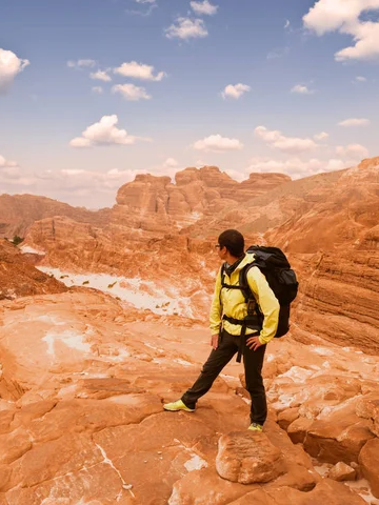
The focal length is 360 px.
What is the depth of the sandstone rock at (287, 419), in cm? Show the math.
Endpoints: (297, 407), (279, 427)
Real span ≈ 33.8 cm
Apparent span = √((297 - 279)² + (427 - 407)²) = 27 px
Distance = focal length × real span / apparent span = 360 × 33.8 / 27 = 450.7 cm
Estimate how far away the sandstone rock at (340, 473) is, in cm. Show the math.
Endpoints: (327, 473), (357, 473)
Real span ≈ 27.8 cm
Apparent span = 357 - 327 = 30 px
Distance = focal length × real span / apparent span = 360 × 27.8 / 30 = 333.6 cm
